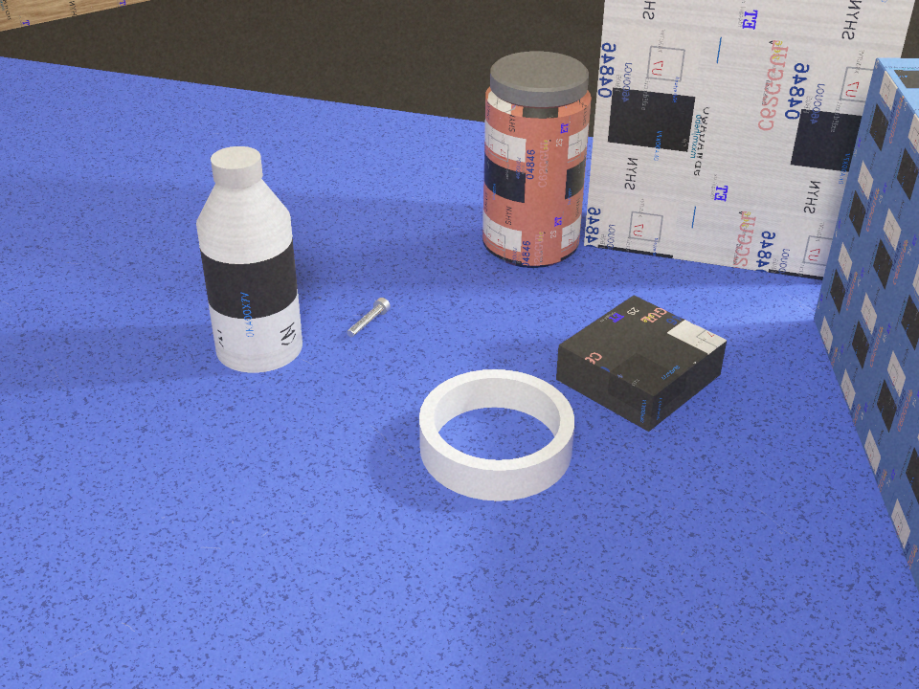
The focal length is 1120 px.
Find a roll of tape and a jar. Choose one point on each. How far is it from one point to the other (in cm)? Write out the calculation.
Roll of tape: at (489, 472), depth ≈ 63.2 cm
Jar: at (535, 158), depth ≈ 78.4 cm
Offset in the image plane ≈ 20.7 cm
Depth offset = 78.4 − 63.2 = 15.2 cm
Distance = √(offset in the image plane² + depth offset²) = √(20.7² + 15.2²) = 25.7 cm
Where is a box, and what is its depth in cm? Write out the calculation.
Pixel: (640, 361)
Edge pixels: (584, 328), (698, 391)
Size in pixels = √((698 − 584)² + (391 − 328)²) = 130 px
Actual size ≈ 8.3 cm
Distance = focal length × actual size ÷ size in pixels = 1120 × 8.3 ÷ 130 = 71.5 cm
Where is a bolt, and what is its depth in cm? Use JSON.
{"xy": [375, 311], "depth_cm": 78.5}
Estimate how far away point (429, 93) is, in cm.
293.6
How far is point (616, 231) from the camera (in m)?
0.855
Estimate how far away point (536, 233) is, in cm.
82.0
